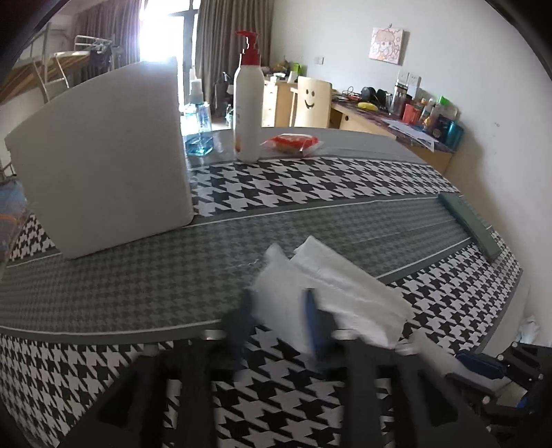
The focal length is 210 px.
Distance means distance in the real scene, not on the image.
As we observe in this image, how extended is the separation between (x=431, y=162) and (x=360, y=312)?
875 millimetres

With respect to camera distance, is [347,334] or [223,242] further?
[223,242]

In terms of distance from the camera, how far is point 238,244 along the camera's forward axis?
0.182 metres

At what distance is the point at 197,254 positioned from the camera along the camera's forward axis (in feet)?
0.556

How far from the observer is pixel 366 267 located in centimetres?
17.6

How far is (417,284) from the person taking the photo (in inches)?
6.56

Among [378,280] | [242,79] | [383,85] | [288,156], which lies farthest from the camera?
[383,85]

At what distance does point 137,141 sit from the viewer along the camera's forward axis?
0.370ft

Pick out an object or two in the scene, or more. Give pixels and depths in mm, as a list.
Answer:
- red packet (293, 141): 304 mm
- large white foam block (104, 165): 109 mm
- white pump bottle (247, 103): 222 mm
- blue bottle (198, 128): 264 mm

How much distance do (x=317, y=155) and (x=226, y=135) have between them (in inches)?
6.87

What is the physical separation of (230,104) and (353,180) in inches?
111.13

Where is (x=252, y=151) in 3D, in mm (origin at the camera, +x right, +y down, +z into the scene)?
(-34, -121, 270)

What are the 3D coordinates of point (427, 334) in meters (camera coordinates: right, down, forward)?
(0.126, 0.079, 0.132)

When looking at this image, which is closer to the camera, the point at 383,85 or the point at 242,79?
the point at 242,79

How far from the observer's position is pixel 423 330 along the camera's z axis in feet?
0.441

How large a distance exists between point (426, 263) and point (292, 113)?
132.2 cm

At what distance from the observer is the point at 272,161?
0.957ft

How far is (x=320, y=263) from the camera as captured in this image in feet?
0.557
